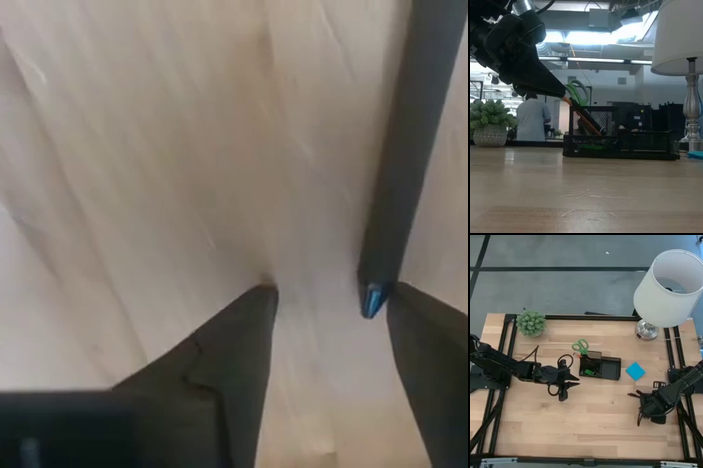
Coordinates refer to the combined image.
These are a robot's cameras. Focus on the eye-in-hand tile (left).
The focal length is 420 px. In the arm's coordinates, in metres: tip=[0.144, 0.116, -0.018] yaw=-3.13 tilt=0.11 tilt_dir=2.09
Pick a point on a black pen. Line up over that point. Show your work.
Black pen: at (411, 143)
Spot straight below the gripper: (338, 304)
Error right in the image ≈ 0.011 m
Error up in the image ≈ 0.045 m
Image right, in the arm's axes = (cos(yaw), sin(yaw)) = (cos(-3.13), sin(-3.13)) = (-1.000, -0.012)
Image up, in the arm's axes = (-sin(yaw), cos(yaw)) = (0.012, -1.000)
Move = error right * image right + error up * image up = 0.011 * (-1.000, -0.012) + 0.045 * (0.012, -1.000) = (-0.010, -0.045) m
New position = tip + move = (0.144, 0.116) + (-0.010, -0.045) = (0.134, 0.071) m
Length of the move = sqrt((-0.010)^2 + (-0.045)^2) = 0.046 m
Lined up before moving (within 0.02 m)? 0.046 >= 0.02, so no
